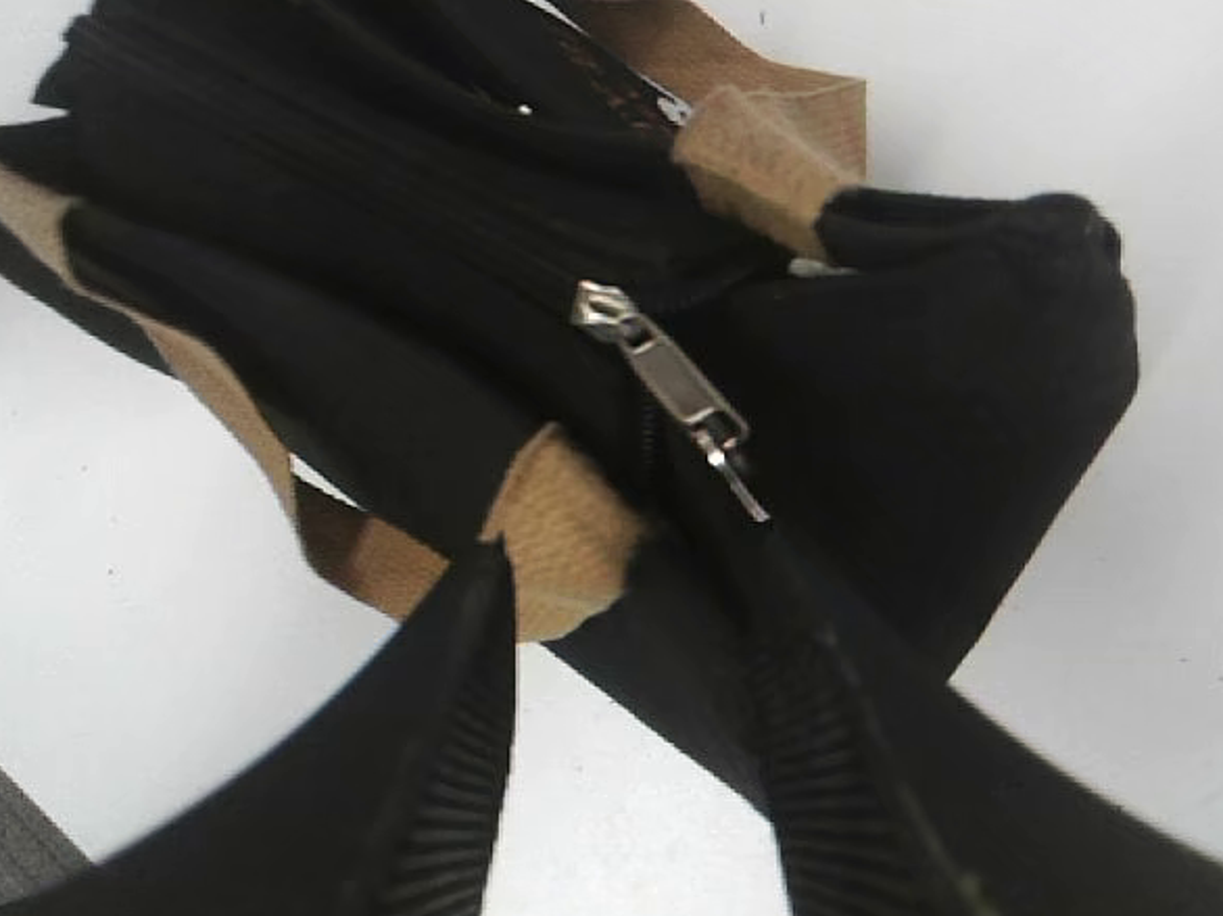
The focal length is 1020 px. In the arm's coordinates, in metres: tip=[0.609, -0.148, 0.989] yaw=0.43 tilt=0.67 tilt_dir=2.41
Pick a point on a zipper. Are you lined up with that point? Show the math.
Zipper: at (606, 311)
Where the gripper would land if lowered vertically: (699, 616)
Offset right in the image: about -0.010 m
Offset up in the image: about 0.044 m
Image right, in the arm's axes = (cos(yaw), sin(yaw)) = (cos(0.43), sin(0.43)) = (0.909, 0.417)
Image up, in the arm's axes = (-sin(yaw), cos(yaw)) = (-0.417, 0.909)
Move = offset right * image right + offset up * image up = -0.010 * (0.909, 0.417) + 0.044 * (-0.417, 0.909) = (-0.027, 0.036) m
New position = tip + move = (0.609, -0.148) + (-0.027, 0.036) = (0.582, -0.112) m
Distance to move = sqrt((-0.027)^2 + 0.036^2) = 0.045 m
Lined up (within 0.02 m)? 0.045 >= 0.02, so no
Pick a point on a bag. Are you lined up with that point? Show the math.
Bag: at (560, 278)
Where the gripper would land if lowered vertically: (699, 616)
Offset right in the image: about -0.017 m
Offset up in the image: about 0.050 m
Image right, in the arm's axes = (cos(yaw), sin(yaw)) = (cos(0.43), sin(0.43)) = (0.909, 0.417)
Image up, in the arm's axes = (-sin(yaw), cos(yaw)) = (-0.417, 0.909)
Move = offset right * image right + offset up * image up = -0.017 * (0.909, 0.417) + 0.050 * (-0.417, 0.909) = (-0.036, 0.038) m
New position = tip + move = (0.609, -0.148) + (-0.036, 0.038) = (0.573, -0.110) m
Distance to move = sqrt((-0.036)^2 + 0.038^2) = 0.052 m
Lined up (within 0.02 m)? 0.052 >= 0.02, so no
